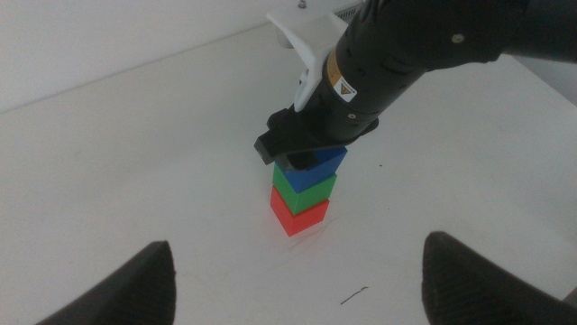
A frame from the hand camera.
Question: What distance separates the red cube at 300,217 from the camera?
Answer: 0.473 m

